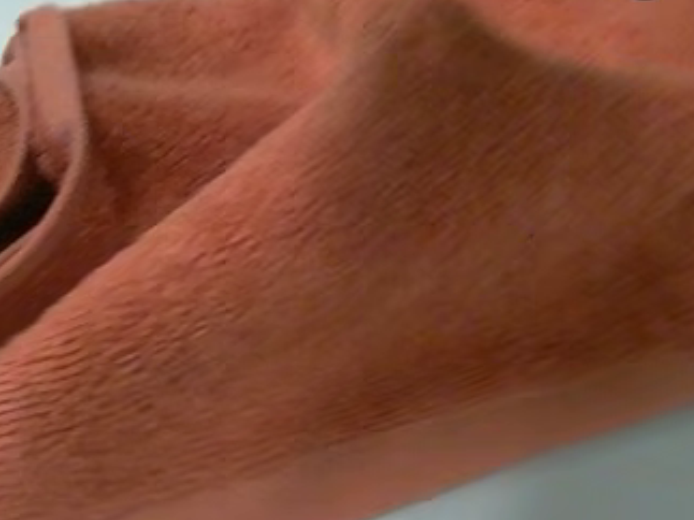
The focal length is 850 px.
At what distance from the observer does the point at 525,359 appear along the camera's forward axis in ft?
0.696

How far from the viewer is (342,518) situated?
7.49 inches

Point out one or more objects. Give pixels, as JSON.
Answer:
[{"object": "towel", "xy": [424, 235]}]

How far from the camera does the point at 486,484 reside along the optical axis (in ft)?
0.646

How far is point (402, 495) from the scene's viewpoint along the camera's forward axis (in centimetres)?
19.4

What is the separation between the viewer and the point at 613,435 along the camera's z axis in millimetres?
205
